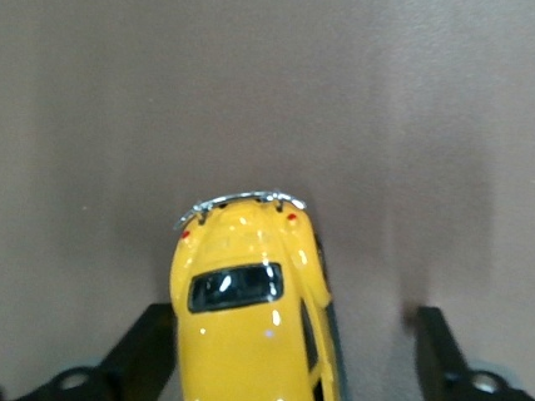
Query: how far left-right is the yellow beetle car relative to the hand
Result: Left: 0.8 cm.
